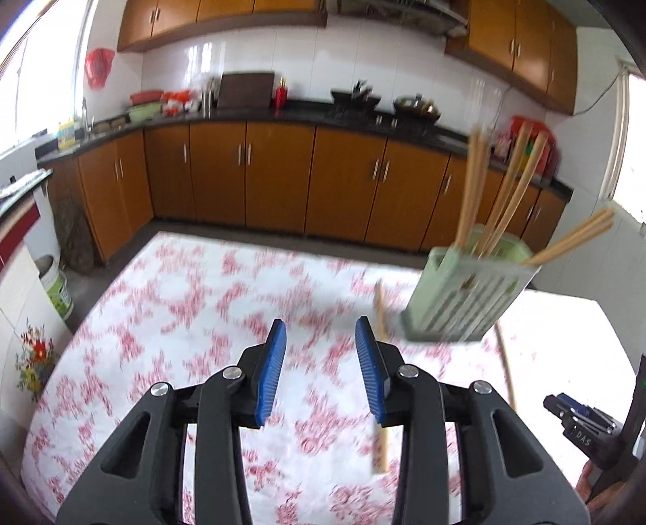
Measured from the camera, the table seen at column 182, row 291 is 0.303 meters away.
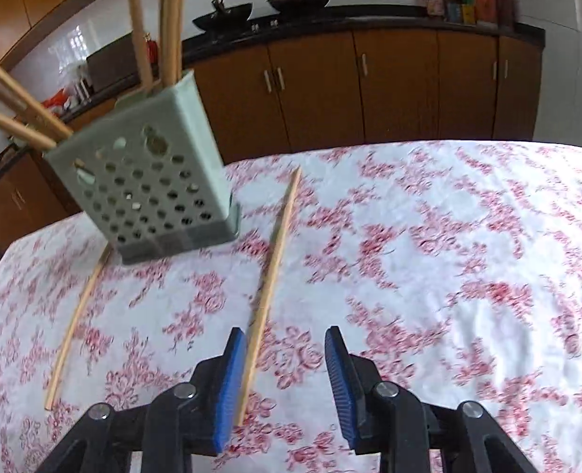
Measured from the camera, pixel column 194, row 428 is 0.062 meters away.
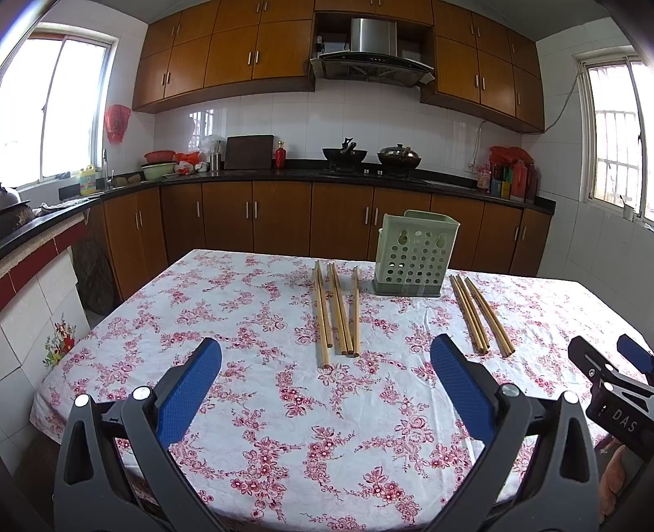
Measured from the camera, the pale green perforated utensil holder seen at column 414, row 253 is 0.404 meters away.
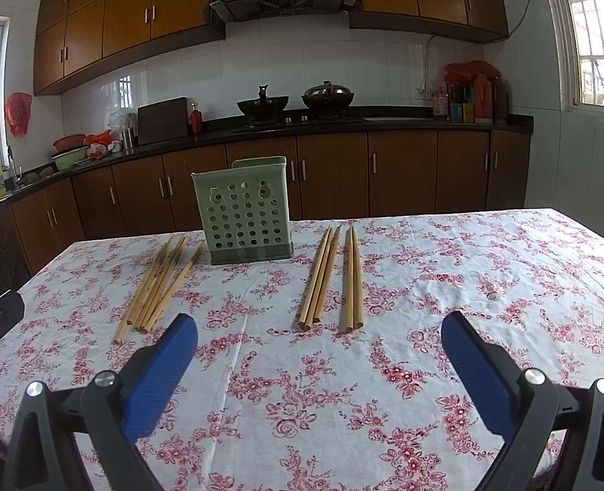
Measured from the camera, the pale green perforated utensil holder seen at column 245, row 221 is 0.415 meters away.
